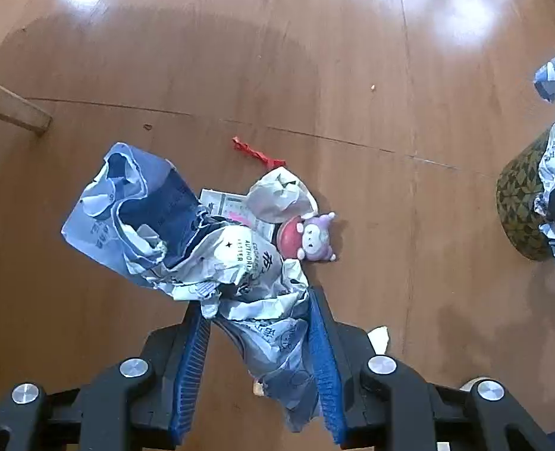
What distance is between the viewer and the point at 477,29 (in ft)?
2.140

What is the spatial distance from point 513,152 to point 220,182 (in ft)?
1.759

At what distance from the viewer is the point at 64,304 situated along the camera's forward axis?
42.9cm

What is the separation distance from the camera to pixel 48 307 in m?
0.425

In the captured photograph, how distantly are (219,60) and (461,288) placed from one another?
0.522 metres

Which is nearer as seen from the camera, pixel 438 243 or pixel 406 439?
pixel 406 439

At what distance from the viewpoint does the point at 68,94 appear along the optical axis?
0.504 metres

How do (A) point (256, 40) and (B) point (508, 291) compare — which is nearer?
(B) point (508, 291)

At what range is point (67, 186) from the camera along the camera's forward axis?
0.469 metres

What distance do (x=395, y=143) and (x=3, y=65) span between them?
0.733 metres

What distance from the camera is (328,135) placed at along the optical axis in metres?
0.533

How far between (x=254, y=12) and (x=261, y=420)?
0.656 metres

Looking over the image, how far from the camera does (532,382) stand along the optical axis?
47.3 centimetres

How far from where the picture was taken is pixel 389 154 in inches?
21.17

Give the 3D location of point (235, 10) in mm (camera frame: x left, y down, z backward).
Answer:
(72, -390, -579)

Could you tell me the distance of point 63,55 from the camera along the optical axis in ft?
1.713

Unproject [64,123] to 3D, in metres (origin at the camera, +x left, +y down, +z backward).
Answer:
(0.336, -0.159, -0.492)

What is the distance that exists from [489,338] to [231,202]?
444 millimetres

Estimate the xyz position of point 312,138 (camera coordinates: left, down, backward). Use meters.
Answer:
(-0.052, -0.127, -0.529)

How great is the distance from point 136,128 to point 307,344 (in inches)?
19.00

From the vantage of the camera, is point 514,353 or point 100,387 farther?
point 514,353

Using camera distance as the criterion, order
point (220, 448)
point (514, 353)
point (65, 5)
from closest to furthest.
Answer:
point (220, 448), point (514, 353), point (65, 5)

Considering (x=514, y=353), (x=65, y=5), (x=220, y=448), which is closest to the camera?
(x=220, y=448)
